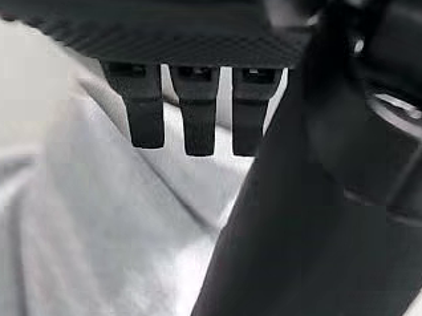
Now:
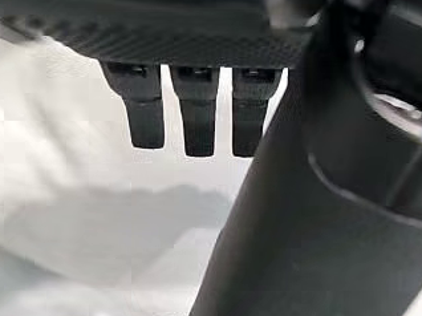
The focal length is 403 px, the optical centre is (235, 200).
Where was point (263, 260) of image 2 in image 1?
on the gripper
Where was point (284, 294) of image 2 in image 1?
on the gripper
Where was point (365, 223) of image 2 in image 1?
on the gripper
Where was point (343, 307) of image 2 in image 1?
on the gripper
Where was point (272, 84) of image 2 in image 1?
on the gripper
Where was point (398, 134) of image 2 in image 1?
on the gripper
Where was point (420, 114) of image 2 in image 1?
on the gripper
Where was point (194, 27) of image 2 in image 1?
on the gripper
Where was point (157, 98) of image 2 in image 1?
on the gripper
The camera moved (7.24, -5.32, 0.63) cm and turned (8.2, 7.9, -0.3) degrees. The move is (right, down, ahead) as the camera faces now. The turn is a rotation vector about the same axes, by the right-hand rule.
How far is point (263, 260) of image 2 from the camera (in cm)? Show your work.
Match in image 1: it moves with the camera, so can't triangulate
Estimated depth ≈ 6.3 cm
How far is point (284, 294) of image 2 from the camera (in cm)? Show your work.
Match in image 1: it moves with the camera, so can't triangulate
Estimated depth ≈ 6.4 cm
